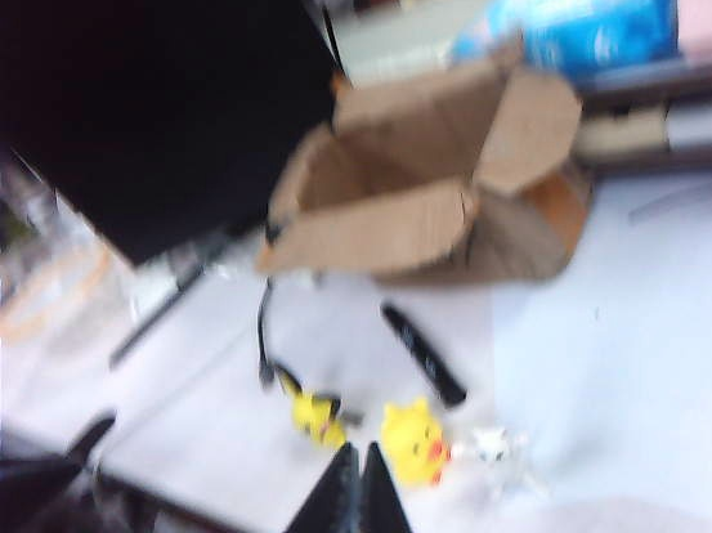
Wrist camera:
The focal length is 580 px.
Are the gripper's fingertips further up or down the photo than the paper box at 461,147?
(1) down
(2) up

(1) down

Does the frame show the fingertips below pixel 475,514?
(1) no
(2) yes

(1) no

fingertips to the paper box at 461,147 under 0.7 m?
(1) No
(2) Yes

(2) Yes

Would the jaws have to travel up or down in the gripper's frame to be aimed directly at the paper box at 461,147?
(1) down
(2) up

(1) down

